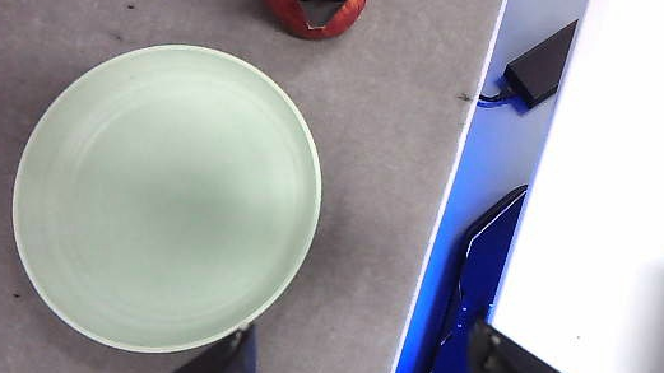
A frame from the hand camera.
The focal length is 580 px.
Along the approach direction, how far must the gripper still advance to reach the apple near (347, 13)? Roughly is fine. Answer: 28 cm.
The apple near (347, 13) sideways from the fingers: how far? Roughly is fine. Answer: Left 1 cm.
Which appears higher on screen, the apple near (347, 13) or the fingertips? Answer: The apple near (347, 13).
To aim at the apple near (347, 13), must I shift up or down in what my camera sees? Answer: Up.
